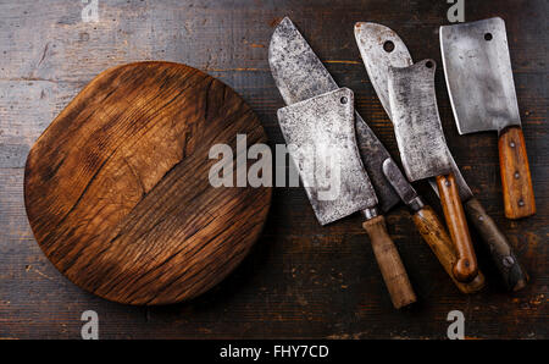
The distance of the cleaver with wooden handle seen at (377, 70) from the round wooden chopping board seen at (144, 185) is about 36.8 centimetres.
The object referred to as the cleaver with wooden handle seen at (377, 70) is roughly 44.2 centimetres long.
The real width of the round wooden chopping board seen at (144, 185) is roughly 33.1 centimetres.
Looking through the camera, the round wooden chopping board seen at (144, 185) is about 76.9 centimetres away.
